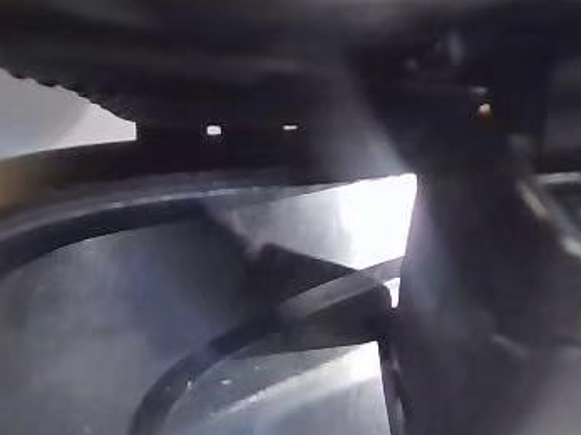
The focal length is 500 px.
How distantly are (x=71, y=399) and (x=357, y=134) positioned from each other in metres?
0.076

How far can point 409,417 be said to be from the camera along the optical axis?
0.244 ft

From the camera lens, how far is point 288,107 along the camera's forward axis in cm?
6.8

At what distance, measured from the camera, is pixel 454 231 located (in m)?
0.058

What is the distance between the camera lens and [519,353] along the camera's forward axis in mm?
51

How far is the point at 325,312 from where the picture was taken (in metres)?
0.094

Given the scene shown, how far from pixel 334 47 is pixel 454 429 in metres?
0.051

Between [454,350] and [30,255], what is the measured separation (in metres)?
0.062

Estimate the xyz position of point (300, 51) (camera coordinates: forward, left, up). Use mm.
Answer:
(54, -1, 17)

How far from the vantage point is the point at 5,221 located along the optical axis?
6.1 cm

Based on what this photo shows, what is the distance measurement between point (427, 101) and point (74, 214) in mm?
49

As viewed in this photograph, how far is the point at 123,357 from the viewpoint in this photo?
96 mm

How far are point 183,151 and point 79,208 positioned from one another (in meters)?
0.020

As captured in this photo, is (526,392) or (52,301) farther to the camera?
(52,301)

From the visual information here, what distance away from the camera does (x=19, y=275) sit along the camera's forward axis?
7.7 centimetres

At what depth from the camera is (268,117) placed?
0.225 ft

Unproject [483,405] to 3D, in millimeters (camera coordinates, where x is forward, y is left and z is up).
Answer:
(59, -23, -23)

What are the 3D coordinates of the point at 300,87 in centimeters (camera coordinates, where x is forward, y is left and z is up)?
(6.1, -0.1, 1.5)

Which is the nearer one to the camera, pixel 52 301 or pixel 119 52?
pixel 119 52
